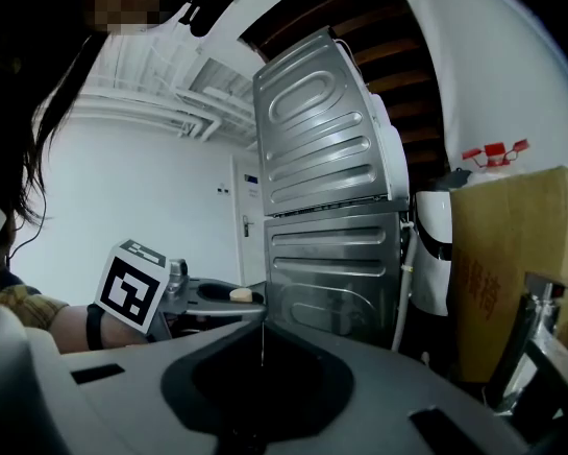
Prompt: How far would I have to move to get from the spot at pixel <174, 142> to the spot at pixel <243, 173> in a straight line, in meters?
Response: ~1.069 m.

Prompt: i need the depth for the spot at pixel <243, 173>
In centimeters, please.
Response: ~235.1 cm.

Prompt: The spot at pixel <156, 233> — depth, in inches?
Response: ~53.0 in.

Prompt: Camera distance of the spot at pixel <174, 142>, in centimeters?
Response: ~155.6 cm.

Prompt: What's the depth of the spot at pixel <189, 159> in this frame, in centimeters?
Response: ~170.1 cm.

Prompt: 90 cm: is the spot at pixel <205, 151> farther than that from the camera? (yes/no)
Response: Yes.

